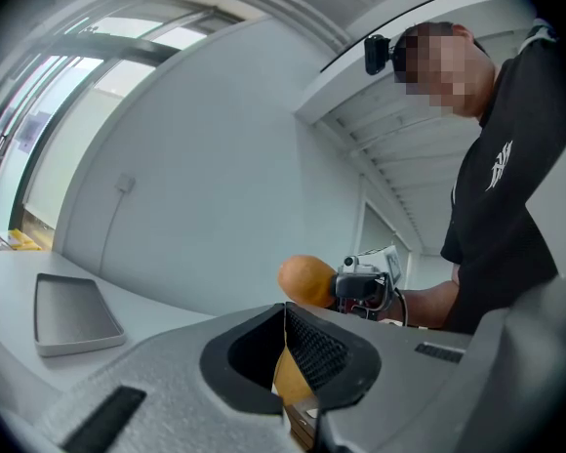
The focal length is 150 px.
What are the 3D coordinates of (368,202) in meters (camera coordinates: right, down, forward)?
(1.269, -0.360, 2.017)

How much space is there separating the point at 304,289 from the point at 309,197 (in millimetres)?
1170

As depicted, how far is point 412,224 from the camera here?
2.650 metres

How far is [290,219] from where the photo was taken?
3.701 ft

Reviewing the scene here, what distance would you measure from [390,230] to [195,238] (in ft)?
10.448

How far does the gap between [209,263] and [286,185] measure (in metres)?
0.781

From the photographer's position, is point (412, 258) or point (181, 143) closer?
point (181, 143)

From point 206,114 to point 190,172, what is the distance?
45.1 centimetres

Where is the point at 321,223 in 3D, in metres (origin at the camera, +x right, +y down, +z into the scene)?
(0.354, -0.032, 1.328)

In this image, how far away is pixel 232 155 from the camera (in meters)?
0.902

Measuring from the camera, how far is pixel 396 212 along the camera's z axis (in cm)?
222.2

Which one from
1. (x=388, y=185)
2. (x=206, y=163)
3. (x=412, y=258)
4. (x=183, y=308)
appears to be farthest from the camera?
(x=412, y=258)

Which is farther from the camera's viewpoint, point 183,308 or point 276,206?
point 276,206

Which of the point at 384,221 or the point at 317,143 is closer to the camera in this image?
the point at 317,143

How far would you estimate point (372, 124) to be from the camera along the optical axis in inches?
50.93

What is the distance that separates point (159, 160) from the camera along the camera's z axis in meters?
0.666

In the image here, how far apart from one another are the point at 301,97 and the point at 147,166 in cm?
141.8

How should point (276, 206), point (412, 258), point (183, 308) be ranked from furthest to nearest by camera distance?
point (412, 258) > point (276, 206) > point (183, 308)

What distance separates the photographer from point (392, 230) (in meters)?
2.585

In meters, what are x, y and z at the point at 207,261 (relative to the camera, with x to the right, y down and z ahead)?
(-0.443, 0.203, 0.789)

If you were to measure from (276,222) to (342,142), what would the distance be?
3.929ft

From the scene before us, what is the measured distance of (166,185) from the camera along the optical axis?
69.0 cm

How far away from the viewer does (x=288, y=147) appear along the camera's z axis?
114.8cm
